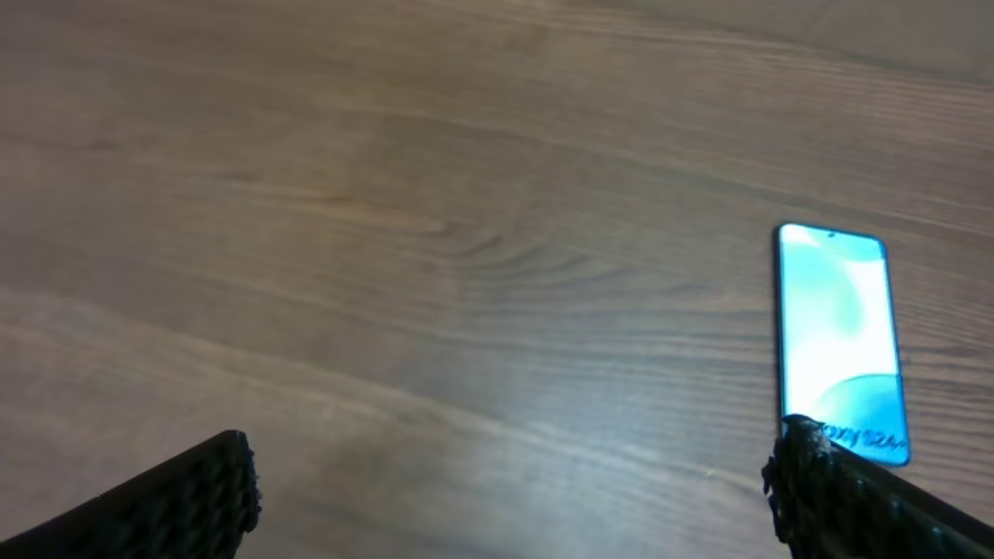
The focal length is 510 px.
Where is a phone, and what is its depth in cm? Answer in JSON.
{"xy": [841, 362], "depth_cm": 31.9}
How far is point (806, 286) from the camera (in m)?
0.338
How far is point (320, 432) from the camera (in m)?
0.301
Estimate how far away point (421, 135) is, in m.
0.387
